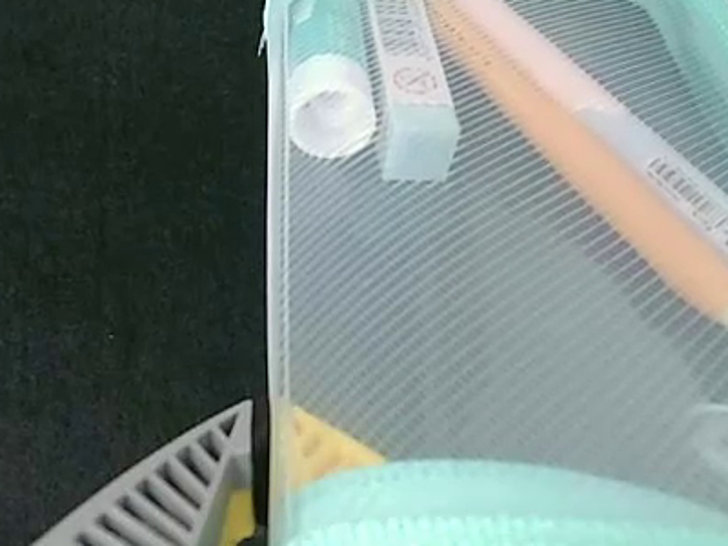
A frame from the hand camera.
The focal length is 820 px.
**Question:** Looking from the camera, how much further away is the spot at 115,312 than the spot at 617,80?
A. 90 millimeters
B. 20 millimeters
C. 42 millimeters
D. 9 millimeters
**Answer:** C.

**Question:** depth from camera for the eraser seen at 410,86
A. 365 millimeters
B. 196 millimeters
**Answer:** B.

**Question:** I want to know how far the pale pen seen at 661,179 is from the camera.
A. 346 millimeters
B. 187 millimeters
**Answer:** B.

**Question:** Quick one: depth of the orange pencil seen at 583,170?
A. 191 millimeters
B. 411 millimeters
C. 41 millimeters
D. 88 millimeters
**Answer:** A.

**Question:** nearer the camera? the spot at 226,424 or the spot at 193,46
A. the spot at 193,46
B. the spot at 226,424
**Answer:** B.

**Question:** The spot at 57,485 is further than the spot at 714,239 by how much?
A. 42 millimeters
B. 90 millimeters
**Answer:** B.

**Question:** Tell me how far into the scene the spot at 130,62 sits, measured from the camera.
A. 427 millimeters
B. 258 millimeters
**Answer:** B.

